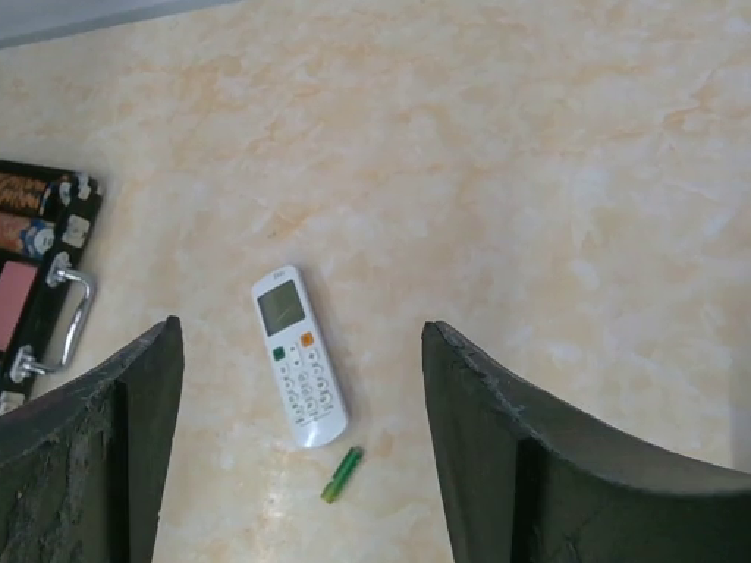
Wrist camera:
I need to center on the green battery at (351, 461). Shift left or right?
right
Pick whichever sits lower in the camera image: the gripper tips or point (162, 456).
point (162, 456)
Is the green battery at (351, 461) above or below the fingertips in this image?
below
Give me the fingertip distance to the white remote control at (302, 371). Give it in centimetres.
34.7 cm
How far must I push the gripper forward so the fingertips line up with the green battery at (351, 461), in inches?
3.8 in
